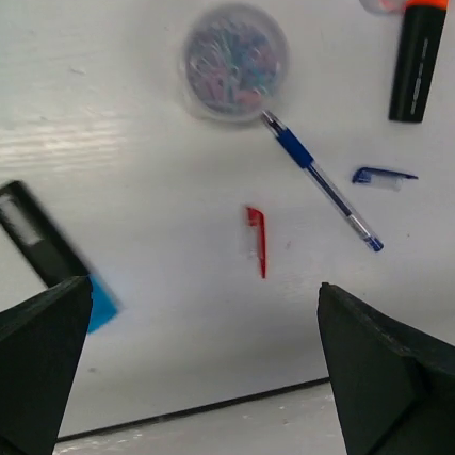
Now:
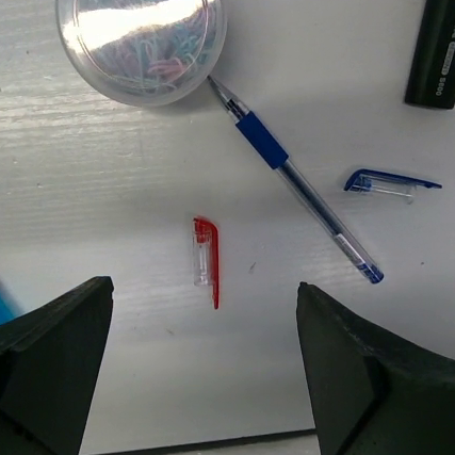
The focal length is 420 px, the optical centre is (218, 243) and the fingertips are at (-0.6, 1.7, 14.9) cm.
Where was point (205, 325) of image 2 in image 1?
[253, 293]
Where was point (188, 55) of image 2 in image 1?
[262, 88]
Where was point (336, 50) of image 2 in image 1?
[342, 85]
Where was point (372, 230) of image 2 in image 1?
[372, 211]
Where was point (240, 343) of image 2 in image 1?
[280, 306]
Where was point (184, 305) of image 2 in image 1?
[238, 277]
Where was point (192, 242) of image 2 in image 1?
[245, 226]
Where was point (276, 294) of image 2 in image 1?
[306, 264]
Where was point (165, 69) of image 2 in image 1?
[245, 96]
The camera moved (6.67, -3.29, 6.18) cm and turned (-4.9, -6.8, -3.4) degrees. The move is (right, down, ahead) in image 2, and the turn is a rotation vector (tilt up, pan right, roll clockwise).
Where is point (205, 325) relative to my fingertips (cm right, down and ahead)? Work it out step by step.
Match in image 1: (253, 293)
Lens distortion: small
With the camera's turn undone = (253, 293) rotated by (4.9, 6.8, 3.4) degrees = (302, 261)
Disparity in x = 302 - 205 = 97 px
Pixels from centre = 302 - 218 = 84 px
Depth = (focal length · move right - pixels from centre · move ahead) / disparity = (420 · 6.67 - 84 · 6.18) / 97 = (2801.4 - 519.12) / 97 = 2282.28 / 97 = 23.5 cm
Right of the camera = (x - centre x) · depth / focal length = (205 - 218) · 23.5 / 420 = -0.7 cm
Down from the camera = (y - centre y) · depth / focal length = (325 - 243) · 23.5 / 420 = 4.6 cm
From the fingertips = (right, down, depth) - fingertips = (-0.7, 4.6, 23.5) - (-0.6, 1.7, 14.9) = (-0.1, 2.9, 8.6) cm
If I closed now, would that point be between the fingertips? no
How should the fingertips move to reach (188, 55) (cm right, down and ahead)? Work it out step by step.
Match in image 1: (262, 88)
Lens distortion: small
With the camera's turn undone = (262, 88) rotated by (4.9, 6.8, 3.4) degrees = (327, 46)
Disparity in x = 327 - 188 = 139 px
Pixels from centre = 327 - 218 = 109 px
Depth = (focal length · move right - pixels from centre · move ahead) / disparity = (420 · 6.67 - 109 · 6.18) / 139 = (2801.4 - 673.62) / 139 = 2127.78 / 139 = 15.3 cm
Right of the camera = (x - centre x) · depth / focal length = (188 - 218) · 15.3 / 420 = -1.1 cm
Down from the camera = (y - centre y) · depth / focal length = (55 - 243) · 15.3 / 420 = -6.8 cm
From the fingertips = (right, down, depth) - fingertips = (-1.1, -6.8, 15.3) - (-0.6, 1.7, 14.9) = (-0.5, -8.5, 0.4) cm
If I closed now, would that point be between the fingertips? no
